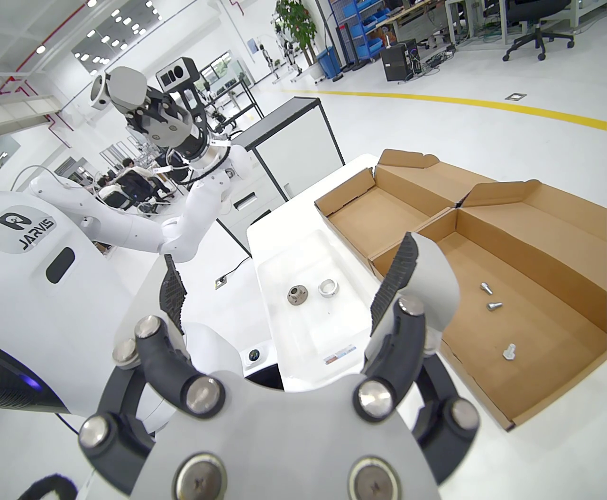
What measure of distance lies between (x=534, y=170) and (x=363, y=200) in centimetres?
143.2

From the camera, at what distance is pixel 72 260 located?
0.336m

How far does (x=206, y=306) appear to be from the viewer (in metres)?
2.035

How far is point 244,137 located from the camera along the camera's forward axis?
1.069 m

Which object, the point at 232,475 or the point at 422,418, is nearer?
the point at 232,475

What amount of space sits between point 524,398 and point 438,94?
126.96 inches

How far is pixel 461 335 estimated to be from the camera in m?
0.367

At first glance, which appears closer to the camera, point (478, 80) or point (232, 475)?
point (232, 475)

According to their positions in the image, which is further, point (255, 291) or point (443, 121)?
point (443, 121)

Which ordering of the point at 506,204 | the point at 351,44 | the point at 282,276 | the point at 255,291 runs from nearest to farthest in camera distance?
the point at 506,204, the point at 282,276, the point at 255,291, the point at 351,44

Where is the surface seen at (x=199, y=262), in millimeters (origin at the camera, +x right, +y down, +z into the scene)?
(-1080, 214, 2661)

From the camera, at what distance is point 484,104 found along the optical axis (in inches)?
75.52

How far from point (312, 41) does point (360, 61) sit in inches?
40.26

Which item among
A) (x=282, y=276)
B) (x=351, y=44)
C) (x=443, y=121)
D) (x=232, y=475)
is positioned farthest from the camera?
(x=351, y=44)

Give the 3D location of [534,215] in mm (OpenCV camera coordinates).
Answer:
(522, -62, 443)

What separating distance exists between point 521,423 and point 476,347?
0.125 metres

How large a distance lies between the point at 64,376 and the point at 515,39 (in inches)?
175.79

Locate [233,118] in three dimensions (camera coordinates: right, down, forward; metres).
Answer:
(-0.626, -1.342, 2.391)

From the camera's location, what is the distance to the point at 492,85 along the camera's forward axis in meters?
2.045

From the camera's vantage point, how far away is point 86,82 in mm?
4335

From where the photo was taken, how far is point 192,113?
1.278 feet

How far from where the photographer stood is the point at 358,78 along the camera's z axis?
169.79 inches

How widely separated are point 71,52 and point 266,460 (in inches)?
271.90
